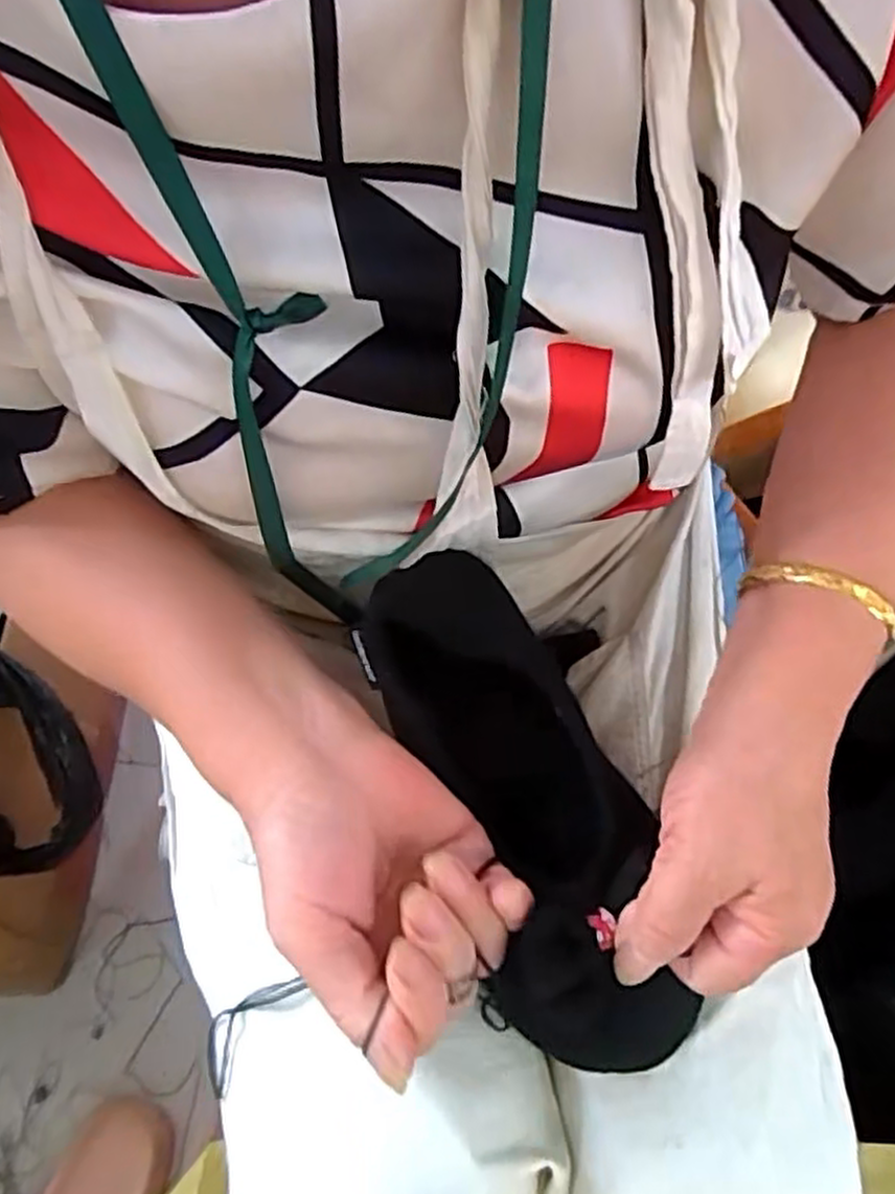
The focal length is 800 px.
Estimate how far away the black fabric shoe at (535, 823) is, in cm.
32.3
